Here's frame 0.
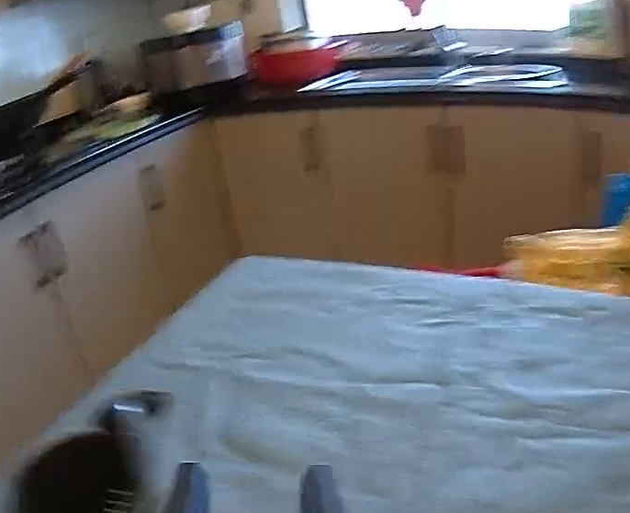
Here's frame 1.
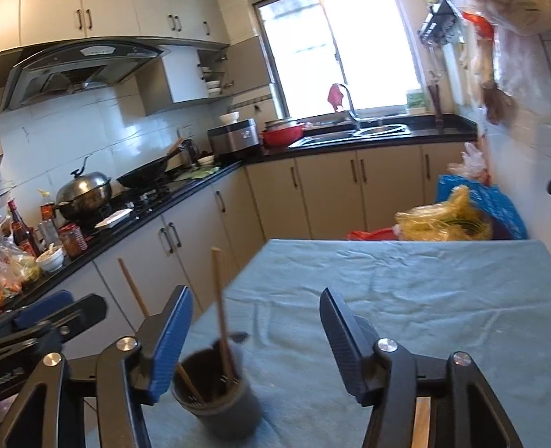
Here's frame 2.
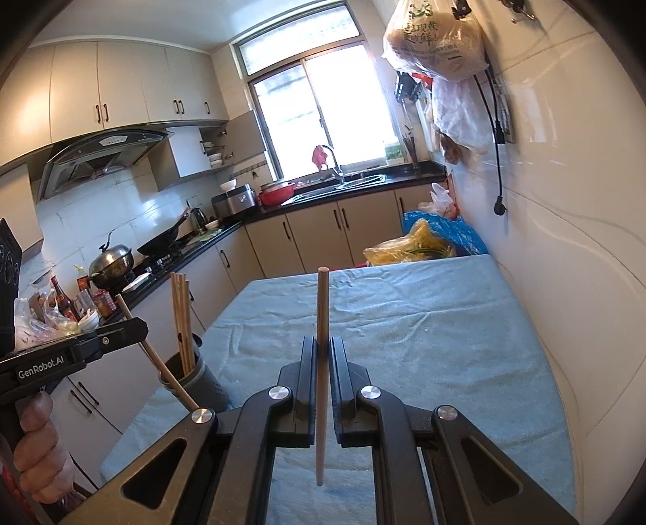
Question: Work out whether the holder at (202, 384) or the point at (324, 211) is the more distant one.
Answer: The point at (324, 211)

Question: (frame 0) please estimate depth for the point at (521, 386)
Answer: 430mm

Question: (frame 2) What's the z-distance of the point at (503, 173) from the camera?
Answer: 477mm

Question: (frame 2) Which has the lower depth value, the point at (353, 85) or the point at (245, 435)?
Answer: The point at (245, 435)

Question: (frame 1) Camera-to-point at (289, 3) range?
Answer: 1644mm

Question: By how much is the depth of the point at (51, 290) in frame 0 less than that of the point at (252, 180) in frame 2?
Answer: 973mm

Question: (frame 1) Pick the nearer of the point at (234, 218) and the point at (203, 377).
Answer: The point at (203, 377)

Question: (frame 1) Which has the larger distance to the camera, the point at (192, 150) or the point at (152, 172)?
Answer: The point at (192, 150)

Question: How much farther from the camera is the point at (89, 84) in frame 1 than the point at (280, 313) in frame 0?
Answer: 567mm

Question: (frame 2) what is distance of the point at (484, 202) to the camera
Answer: 704mm

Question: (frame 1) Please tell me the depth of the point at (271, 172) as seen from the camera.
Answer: 1661mm

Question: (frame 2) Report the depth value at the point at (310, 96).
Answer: 1731mm

